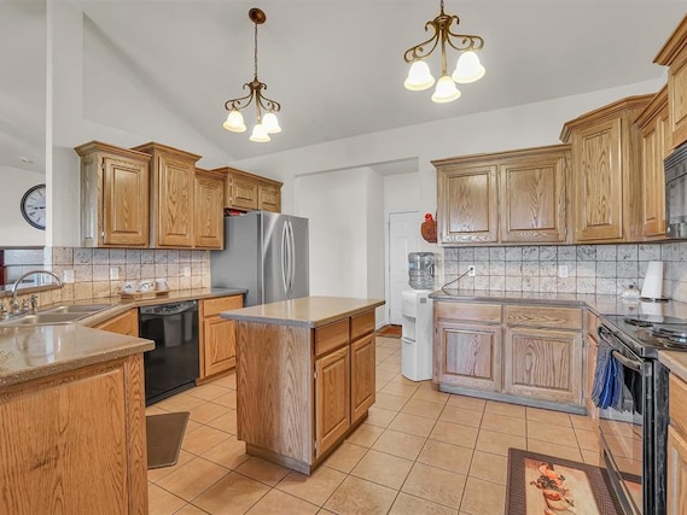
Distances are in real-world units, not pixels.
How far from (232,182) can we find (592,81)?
363cm

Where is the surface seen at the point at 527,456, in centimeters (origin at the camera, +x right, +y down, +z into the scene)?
(110, 120, 209)

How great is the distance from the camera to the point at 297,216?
458 centimetres

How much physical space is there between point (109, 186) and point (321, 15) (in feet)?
7.38

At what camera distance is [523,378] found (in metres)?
2.78

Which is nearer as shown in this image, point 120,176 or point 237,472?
point 237,472

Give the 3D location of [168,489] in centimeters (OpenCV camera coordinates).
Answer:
(-93, 123, 180)

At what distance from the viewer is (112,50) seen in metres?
3.20

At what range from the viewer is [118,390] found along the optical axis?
125cm

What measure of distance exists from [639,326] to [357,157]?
10.7 ft

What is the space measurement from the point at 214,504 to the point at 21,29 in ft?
13.2

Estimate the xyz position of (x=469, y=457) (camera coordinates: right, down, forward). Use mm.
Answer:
(755, 1209, 2085)

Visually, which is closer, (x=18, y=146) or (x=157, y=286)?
(x=157, y=286)

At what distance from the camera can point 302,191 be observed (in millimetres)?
5271

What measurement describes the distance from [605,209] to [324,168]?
3012 mm

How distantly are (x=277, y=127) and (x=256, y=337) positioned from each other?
1.52m

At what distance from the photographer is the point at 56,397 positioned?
1080 mm

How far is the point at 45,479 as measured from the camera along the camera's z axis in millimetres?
1046

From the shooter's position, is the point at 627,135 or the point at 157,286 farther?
the point at 157,286

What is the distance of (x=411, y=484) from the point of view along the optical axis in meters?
1.84

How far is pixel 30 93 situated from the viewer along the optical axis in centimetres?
360

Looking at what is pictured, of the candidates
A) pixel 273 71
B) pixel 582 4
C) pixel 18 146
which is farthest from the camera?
pixel 18 146

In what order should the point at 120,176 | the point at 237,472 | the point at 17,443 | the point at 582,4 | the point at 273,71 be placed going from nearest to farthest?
the point at 17,443
the point at 237,472
the point at 582,4
the point at 120,176
the point at 273,71
